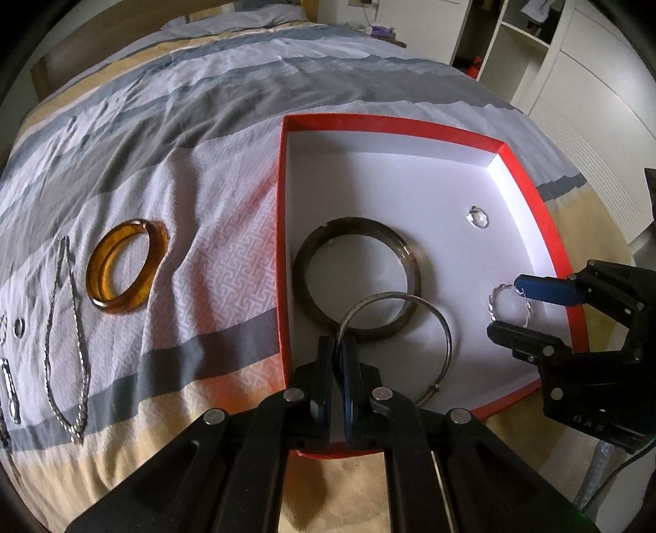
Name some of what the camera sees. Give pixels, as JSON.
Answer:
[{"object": "thin bangle", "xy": [445, 328]}]

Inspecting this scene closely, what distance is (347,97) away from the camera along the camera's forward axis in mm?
243

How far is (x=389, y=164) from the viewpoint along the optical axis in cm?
18.9

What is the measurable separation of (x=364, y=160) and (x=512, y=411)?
214 millimetres

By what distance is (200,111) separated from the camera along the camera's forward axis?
0.223 meters

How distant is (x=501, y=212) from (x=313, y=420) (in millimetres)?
223

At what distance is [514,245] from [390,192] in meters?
0.117

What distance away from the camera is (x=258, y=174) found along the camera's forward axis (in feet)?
0.587

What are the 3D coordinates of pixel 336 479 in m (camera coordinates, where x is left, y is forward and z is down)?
(-0.002, 0.097, 0.099)

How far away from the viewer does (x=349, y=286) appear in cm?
14.6

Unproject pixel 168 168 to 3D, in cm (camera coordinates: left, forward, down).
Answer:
(14.4, 17.2, -9.7)

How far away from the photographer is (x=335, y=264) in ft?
0.496

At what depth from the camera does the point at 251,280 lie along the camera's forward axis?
0.463 ft

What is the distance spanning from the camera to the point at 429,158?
0.198m

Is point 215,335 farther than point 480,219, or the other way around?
point 480,219

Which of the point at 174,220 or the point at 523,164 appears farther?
the point at 523,164

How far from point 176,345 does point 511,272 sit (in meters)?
0.231

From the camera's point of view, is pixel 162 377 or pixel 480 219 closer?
pixel 162 377
